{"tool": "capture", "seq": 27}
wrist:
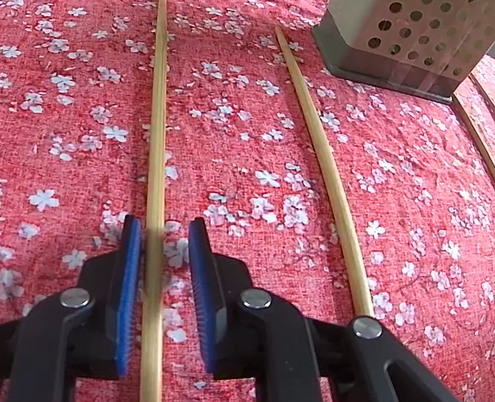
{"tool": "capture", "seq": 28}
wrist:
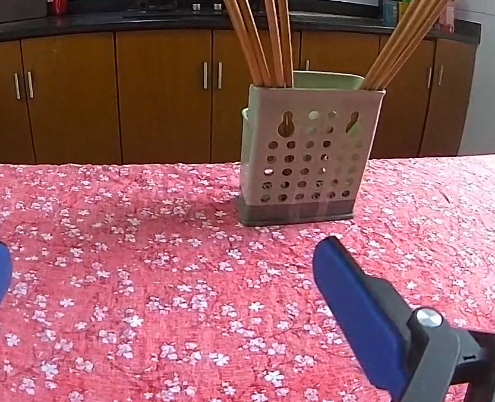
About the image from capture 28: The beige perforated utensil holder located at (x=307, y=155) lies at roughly 34 cm from the camera.
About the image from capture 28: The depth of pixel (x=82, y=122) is 133 cm.
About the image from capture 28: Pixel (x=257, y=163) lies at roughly 34 cm from the camera.
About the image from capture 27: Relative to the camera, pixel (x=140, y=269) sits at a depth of 12 cm.
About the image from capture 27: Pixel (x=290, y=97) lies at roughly 20 cm from the camera.
